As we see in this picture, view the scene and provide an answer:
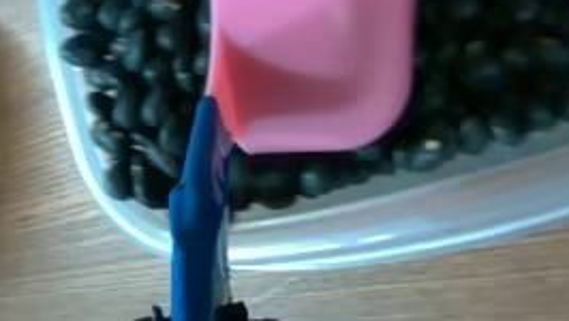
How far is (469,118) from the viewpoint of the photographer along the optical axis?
164 mm

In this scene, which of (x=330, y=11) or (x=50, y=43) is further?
(x=50, y=43)

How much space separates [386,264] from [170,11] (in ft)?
0.353

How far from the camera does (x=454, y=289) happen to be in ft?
0.699

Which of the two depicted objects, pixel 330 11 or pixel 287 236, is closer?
pixel 330 11

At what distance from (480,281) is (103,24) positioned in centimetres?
12.8

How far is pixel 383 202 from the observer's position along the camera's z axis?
15.1 cm

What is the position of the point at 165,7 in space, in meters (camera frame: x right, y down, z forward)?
(-0.028, -0.036, 0.160)

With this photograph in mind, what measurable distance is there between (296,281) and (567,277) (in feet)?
0.271

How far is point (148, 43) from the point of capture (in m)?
0.163

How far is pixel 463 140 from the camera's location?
0.537 ft

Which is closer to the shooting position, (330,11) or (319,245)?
(330,11)

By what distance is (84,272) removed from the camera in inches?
11.08

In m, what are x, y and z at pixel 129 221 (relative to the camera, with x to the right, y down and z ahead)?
(-0.038, 0.015, 0.170)

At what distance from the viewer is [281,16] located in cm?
12.8

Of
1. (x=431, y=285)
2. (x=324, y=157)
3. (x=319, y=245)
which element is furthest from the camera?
(x=431, y=285)

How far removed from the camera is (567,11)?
158 millimetres

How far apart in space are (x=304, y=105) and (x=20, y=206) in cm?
20.4

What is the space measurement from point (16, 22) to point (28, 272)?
0.358 feet

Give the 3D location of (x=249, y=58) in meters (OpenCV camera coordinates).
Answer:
(-0.007, -0.019, 0.128)

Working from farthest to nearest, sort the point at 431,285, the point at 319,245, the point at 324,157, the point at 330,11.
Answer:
the point at 431,285 > the point at 324,157 > the point at 319,245 > the point at 330,11

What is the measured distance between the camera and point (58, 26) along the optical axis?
0.578ft

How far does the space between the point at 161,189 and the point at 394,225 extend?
5.6 cm
